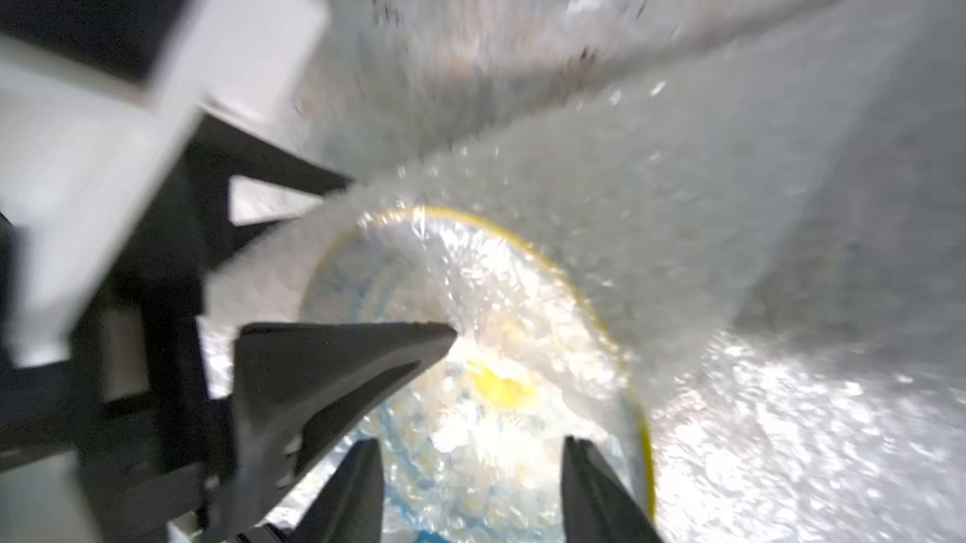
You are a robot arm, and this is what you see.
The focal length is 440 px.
Question: how far ahead along the gripper direction is the bubble wrap at pixel (800, 205)
Tell me briefly.
Answer: 2.0 in more.

Question: Give the horizontal offset in the image from the fingertips to the bubble wrap at pixel (800, 205). Tell me briefly.
Answer: Just about 3.8 in right.

Question: For the hand to aim right at the bubble wrap at pixel (800, 205), up or down according to its camera? Tell me briefly.
Answer: The answer is up.

